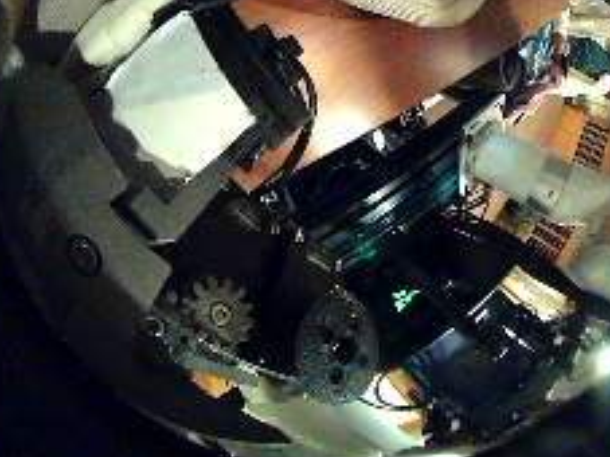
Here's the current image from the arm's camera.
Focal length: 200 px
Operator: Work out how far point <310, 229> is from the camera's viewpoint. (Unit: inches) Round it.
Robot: 10 inches
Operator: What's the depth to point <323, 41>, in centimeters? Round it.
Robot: 7 centimeters
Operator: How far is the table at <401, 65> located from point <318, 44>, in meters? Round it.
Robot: 0.06 meters
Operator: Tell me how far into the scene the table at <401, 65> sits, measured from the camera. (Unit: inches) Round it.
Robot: 3 inches
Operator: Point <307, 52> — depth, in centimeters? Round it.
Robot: 7 centimeters
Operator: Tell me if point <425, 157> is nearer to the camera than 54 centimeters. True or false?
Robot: true
